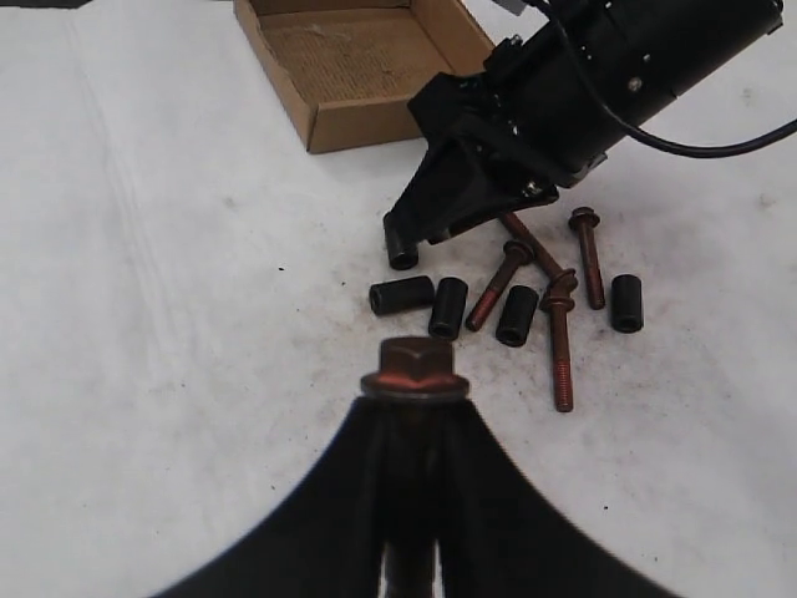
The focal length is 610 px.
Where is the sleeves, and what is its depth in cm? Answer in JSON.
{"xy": [401, 297], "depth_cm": 33.6}
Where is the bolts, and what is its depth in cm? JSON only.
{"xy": [561, 335], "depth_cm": 35.4}
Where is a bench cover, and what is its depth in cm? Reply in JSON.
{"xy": [163, 313], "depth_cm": 31.0}
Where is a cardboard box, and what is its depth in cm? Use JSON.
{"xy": [372, 122], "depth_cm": 40.2}
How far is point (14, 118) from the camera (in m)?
0.360
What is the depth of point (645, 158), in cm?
49.3
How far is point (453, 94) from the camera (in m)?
0.247
